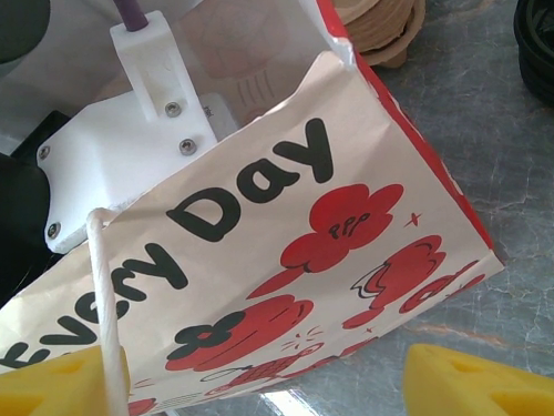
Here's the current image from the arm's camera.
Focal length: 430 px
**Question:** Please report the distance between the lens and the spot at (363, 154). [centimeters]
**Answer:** The depth is 10.3 cm.

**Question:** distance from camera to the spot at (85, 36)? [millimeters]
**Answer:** 167 mm, roughly.

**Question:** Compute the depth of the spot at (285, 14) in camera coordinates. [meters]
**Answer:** About 0.188 m.

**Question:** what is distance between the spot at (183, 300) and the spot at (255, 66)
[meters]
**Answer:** Around 0.130 m, point to point.

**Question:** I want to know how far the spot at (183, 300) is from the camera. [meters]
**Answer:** Approximately 0.125 m.

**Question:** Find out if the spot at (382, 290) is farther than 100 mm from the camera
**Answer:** yes

